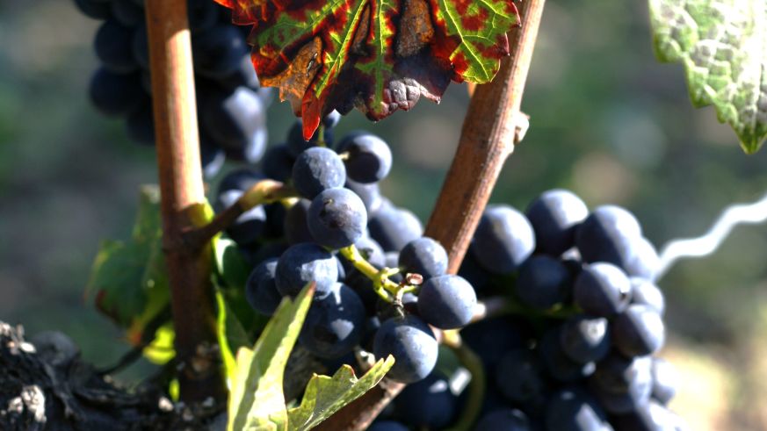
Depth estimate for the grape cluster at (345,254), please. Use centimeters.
27.8

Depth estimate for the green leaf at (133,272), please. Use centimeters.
34.8

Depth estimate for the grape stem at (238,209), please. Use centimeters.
28.6

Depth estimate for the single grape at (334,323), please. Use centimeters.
27.9

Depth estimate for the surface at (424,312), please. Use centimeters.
27.4

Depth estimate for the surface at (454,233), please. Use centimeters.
28.3

